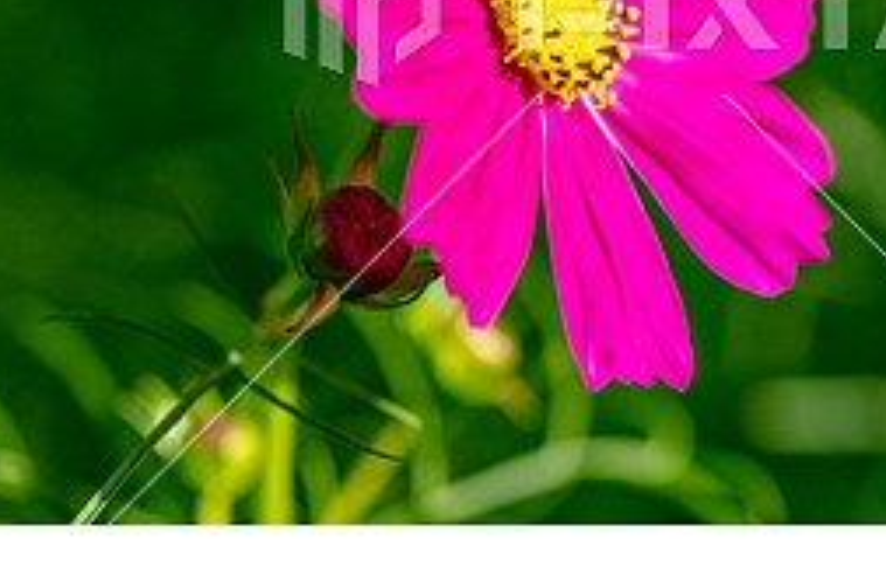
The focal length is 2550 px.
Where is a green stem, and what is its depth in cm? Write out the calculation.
Pixel: (155, 439)
Edge pixels: (75, 523), (239, 351)
Size in pixels = √((239 - 75)² + (523 - 351)²) = 238 px
Actual size ≈ 2.0 cm
Distance from the camera = focal length × actual size / size in pixels = 2550 × 2.0 / 238 = 21.4 cm
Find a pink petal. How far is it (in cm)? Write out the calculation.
Pixel: (607, 260)
Edge pixels: (562, 110), (646, 383)
Size in pixels = √((646 - 562)² + (383 - 110)²) = 286 px
Actual size ≈ 2.8 cm
Distance from the camera = focal length × actual size / size in pixels = 2550 × 2.8 / 286 = 25.0 cm
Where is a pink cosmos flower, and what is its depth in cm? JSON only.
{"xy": [562, 22], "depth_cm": 26.9}
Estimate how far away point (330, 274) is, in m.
0.227
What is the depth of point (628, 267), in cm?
25.4
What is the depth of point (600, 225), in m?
0.255
